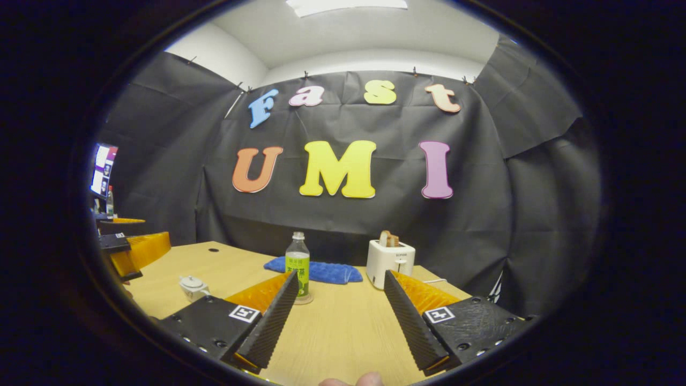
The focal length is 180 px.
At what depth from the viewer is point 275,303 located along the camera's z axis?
82 millimetres

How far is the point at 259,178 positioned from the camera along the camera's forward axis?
2.886 ft

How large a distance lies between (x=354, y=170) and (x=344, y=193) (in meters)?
0.131

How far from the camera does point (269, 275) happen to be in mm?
514

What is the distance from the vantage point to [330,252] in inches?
29.31

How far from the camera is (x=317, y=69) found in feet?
3.666

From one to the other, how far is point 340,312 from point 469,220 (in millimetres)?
676

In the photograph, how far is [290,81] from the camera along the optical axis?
42.90 inches

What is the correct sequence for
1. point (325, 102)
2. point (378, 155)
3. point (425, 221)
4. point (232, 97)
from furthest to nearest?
point (232, 97)
point (325, 102)
point (378, 155)
point (425, 221)

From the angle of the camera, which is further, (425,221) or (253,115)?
(253,115)

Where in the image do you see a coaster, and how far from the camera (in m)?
[303, 299], 0.377 m

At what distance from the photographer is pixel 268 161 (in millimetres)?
902

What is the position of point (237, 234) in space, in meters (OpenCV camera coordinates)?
(-0.620, 0.237, 0.829)

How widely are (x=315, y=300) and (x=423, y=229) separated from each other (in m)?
0.537

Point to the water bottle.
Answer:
(297,262)

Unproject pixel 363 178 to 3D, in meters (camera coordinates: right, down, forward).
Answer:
(0.082, -0.097, 0.769)

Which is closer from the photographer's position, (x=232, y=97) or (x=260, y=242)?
(x=260, y=242)

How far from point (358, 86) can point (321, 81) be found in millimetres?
320

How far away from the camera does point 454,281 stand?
0.597 meters
